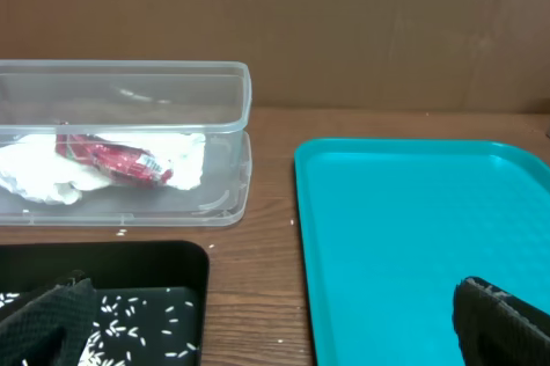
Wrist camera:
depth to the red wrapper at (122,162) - 33.8 cm
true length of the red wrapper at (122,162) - 10.0 cm
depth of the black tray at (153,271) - 28.8 cm
